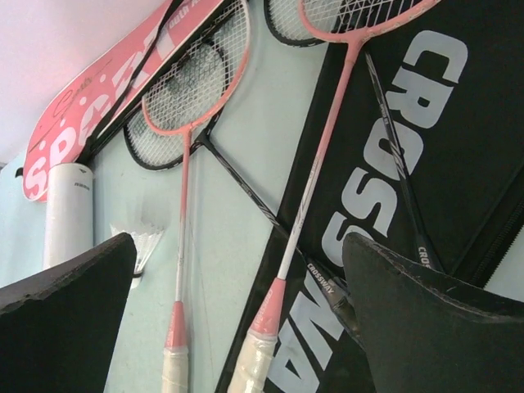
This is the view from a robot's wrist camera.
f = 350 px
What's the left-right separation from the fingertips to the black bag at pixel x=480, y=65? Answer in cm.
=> Close to 18.4 centimeters to the right.
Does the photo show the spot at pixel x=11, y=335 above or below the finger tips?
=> The spot at pixel x=11, y=335 appears below the finger tips in the photo.
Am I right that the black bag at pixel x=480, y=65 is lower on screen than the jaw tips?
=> No.
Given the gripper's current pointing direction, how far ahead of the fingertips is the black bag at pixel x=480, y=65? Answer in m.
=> 0.164 meters.
